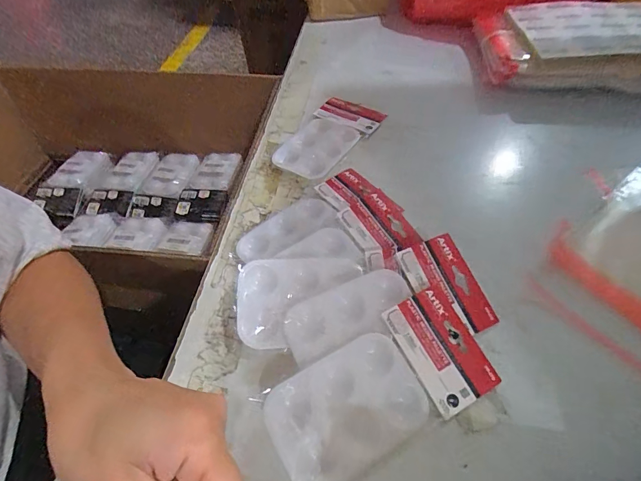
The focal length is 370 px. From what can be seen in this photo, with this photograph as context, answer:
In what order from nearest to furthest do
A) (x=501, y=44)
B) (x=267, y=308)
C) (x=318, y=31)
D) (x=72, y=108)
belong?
(x=267, y=308) → (x=501, y=44) → (x=318, y=31) → (x=72, y=108)

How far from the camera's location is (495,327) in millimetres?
358

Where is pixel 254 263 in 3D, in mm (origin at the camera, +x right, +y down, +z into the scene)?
(-65, 23, 371)

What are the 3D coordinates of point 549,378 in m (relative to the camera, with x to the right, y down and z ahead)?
(0.208, 0.125, 0.340)

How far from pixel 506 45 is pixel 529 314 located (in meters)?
0.483

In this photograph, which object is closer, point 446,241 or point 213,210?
point 446,241

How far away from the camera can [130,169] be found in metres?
0.786

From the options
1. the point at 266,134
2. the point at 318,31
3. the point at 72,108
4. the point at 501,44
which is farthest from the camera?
the point at 72,108

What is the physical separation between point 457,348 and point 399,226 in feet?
0.489

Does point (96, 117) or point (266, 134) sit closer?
point (266, 134)

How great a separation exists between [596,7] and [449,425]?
0.683 m

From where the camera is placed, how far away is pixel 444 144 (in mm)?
722

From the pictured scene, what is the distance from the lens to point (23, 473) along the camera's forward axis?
0.328 m

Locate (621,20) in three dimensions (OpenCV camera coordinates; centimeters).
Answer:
(47.0, -34.4, 58.6)

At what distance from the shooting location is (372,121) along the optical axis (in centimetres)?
56.1

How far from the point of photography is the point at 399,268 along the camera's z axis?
1.225 feet

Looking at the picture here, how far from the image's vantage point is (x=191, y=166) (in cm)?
78.7

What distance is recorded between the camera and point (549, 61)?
555 millimetres

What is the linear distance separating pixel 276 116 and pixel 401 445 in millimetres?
489

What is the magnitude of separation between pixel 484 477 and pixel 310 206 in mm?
313

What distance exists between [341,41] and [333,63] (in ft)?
0.177

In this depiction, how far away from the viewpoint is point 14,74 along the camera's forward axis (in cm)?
82.1
